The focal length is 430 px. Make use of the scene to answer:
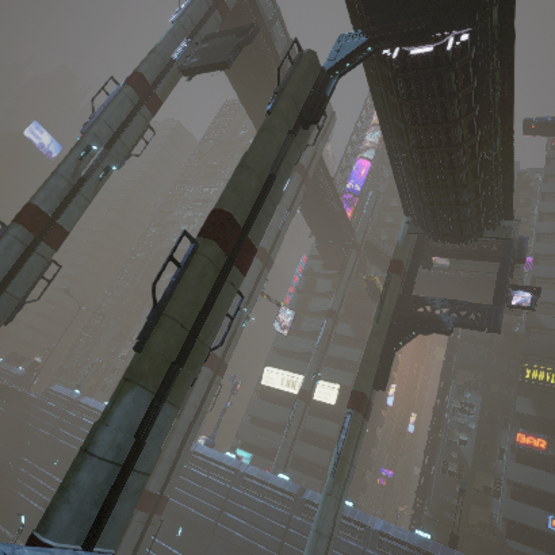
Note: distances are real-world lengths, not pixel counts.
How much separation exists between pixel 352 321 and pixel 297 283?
961cm

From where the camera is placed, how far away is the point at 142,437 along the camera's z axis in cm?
1094

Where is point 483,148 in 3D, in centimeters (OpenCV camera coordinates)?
(940, -596, 1961)

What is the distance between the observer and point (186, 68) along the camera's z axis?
23.2 metres

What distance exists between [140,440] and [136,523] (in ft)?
60.9

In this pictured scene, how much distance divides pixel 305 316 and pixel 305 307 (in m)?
1.50

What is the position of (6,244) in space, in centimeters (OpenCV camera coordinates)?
(-1109, -140, 1755)

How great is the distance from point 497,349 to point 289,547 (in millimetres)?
29528

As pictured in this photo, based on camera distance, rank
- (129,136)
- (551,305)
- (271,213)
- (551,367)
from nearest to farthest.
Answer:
(271,213), (129,136), (551,367), (551,305)

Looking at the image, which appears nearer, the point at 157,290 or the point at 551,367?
the point at 551,367

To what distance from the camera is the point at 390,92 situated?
18099 mm

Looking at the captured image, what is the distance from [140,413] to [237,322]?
21.0 meters

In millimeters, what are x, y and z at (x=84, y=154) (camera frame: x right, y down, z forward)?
(-9012, -5764, 19889)

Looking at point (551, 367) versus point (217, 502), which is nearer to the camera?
point (217, 502)

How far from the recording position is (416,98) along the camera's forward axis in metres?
17.2

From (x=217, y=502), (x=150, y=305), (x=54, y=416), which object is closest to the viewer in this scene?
(x=217, y=502)

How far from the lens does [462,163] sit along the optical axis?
1937 cm

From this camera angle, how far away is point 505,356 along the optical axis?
46.6m

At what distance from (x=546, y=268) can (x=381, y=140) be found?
3154 cm

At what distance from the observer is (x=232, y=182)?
13.5 metres

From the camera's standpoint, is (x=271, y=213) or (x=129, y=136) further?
(x=129, y=136)

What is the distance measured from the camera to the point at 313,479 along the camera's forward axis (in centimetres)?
4675

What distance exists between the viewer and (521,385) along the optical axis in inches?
1684
